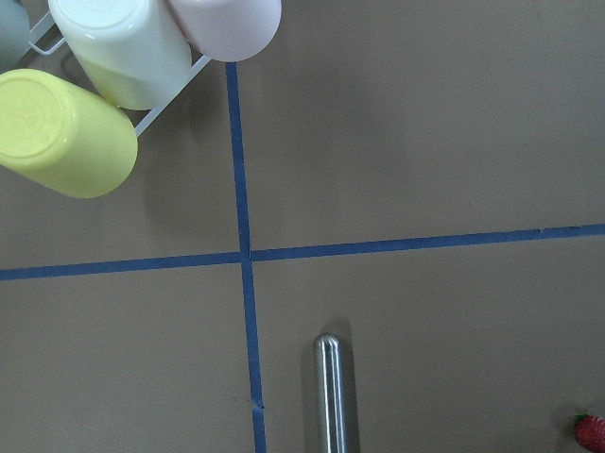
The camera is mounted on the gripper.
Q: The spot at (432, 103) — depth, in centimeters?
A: 39.4 centimeters
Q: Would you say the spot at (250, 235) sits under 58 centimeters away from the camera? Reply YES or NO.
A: YES
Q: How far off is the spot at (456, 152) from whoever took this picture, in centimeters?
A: 39.4 centimeters
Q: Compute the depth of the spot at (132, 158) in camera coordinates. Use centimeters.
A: 31.6 centimeters
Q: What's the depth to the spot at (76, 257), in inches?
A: 15.6 inches
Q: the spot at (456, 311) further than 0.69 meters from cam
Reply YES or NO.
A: NO
